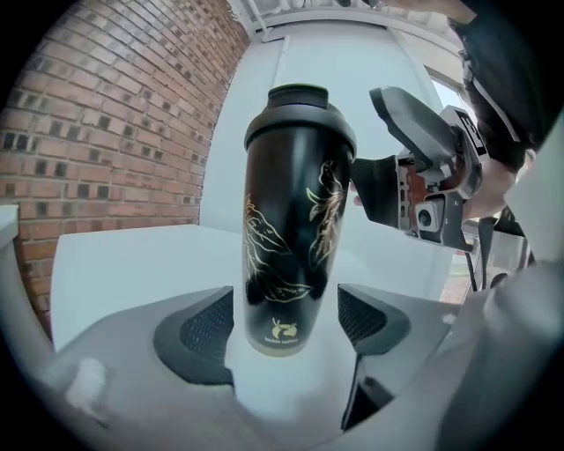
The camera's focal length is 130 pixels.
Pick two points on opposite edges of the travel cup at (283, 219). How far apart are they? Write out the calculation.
True size ≈ 6.5 cm
Edges: (243, 219), (342, 221)
Size in the image = sqrt((342 - 243)^2 + (221 - 219)^2) = 99 px
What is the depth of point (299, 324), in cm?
8.5
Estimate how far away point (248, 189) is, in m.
0.084
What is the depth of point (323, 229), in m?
0.078
